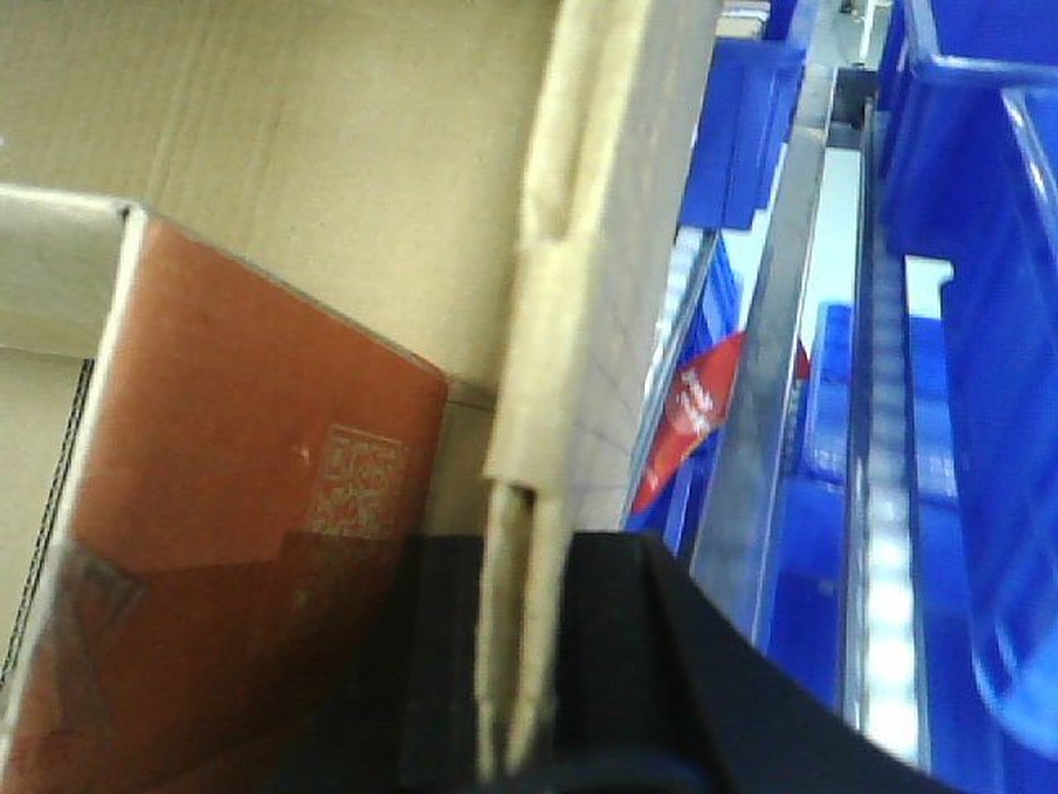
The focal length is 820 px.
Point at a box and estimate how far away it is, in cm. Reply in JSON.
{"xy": [219, 447], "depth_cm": 11.1}
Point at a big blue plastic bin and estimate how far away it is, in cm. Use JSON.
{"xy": [754, 75], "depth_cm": 62.6}
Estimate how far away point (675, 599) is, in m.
0.092
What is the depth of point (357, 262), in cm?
28.5
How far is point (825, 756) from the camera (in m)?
0.067
